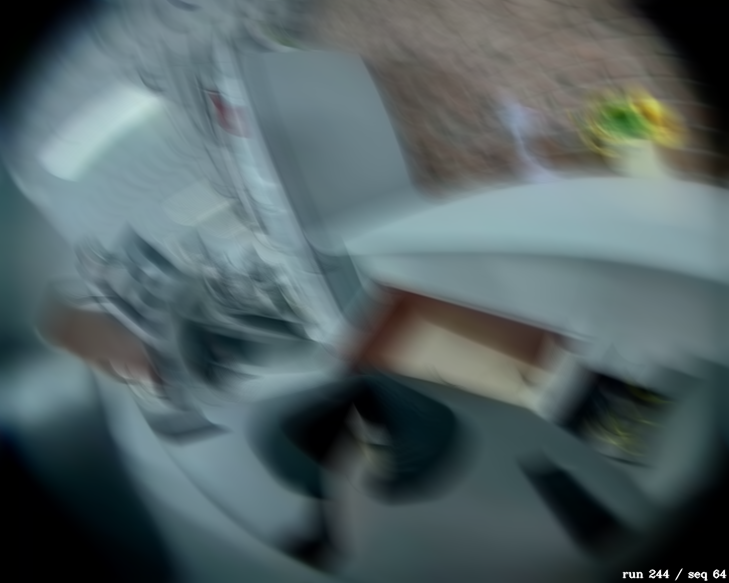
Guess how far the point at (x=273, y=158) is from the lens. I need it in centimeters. About 36.8 cm from the camera.
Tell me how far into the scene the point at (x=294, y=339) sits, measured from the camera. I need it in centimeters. Estimated at 14.8 cm.
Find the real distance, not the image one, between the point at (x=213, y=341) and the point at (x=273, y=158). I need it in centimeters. Close to 47.3 cm.
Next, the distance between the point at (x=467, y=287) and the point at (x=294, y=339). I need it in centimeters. About 17.0 cm.
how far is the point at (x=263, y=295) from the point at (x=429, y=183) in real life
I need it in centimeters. About 335.8 cm, straight-line.
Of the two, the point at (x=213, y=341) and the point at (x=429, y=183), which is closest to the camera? I'd say the point at (x=213, y=341).
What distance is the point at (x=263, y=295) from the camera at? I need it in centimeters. About 307.0 cm.
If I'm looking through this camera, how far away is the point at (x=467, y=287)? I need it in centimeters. I'd estimate 15.1 cm.
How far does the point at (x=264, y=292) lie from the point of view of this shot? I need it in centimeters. Its depth is about 310.3 cm.
